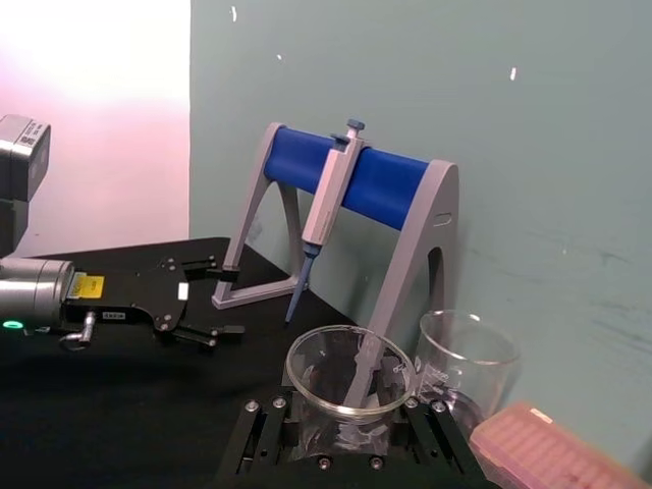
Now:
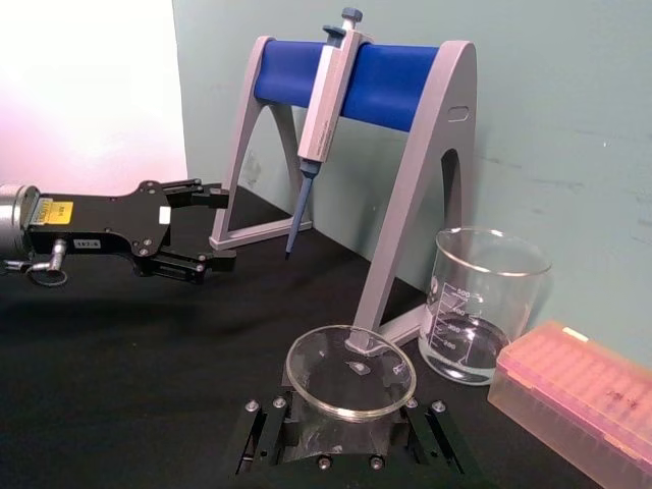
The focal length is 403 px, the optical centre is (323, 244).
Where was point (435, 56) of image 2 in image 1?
[424, 171]
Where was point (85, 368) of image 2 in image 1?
[96, 426]
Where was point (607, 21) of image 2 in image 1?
[564, 155]
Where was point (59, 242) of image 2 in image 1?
[90, 315]
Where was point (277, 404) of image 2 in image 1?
on the gripper
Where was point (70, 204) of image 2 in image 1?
[102, 278]
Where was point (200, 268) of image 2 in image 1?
[212, 343]
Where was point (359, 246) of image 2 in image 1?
[351, 311]
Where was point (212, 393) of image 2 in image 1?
[213, 457]
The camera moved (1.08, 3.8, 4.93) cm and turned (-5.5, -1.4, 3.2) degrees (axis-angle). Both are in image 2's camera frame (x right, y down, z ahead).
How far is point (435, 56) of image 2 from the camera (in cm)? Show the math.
Same point in image 1: (424, 171)
Lens distortion: small
Without the rotation = (424, 171) rotated by (5.5, 1.4, -3.2) degrees = (432, 124)
Shift in y = 124 - 56 = 68 px
Pixels from centre = 124 - 244 = -120 px
Depth = (focal length × move down - pixels from centre × move ahead) / shift = (403 × 3.8 - (-120) × 4.93) / 68 = (1531.4 - (-591.6)) / 68 = 2123 / 68 = 31.2 cm
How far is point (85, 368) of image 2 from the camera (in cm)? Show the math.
Same point in image 1: (96, 426)
Lens distortion: small
Without the rotation = (96, 426) rotated by (5.5, 1.4, -3.2) degrees = (126, 391)
Shift in x = 126 - 85 = 41 px
Pixels from centre = 126 - 323 = -197 px
Depth = (focal length × move right - pixels from centre × move ahead) / shift = (403 × 1.08 - (-197) × 4.93) / 41 = (435.24 - (-971.21)) / 41 = 1406.45 / 41 = 34.3 cm
